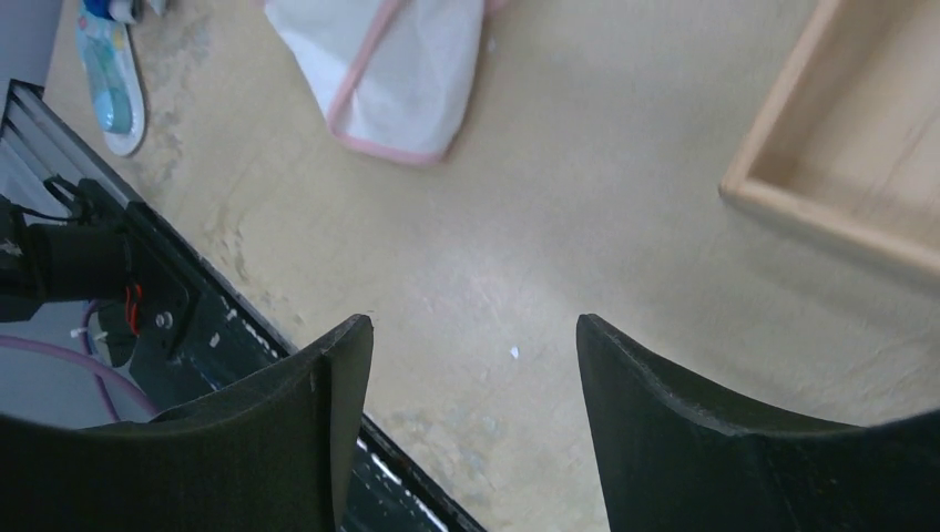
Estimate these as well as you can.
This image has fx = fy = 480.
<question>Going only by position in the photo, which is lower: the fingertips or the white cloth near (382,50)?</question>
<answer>The fingertips.</answer>
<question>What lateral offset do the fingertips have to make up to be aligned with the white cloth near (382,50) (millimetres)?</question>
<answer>57 millimetres left.</answer>
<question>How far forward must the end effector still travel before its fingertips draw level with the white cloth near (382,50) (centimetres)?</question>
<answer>20.7 centimetres.</answer>
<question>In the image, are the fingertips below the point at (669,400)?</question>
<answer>No.</answer>
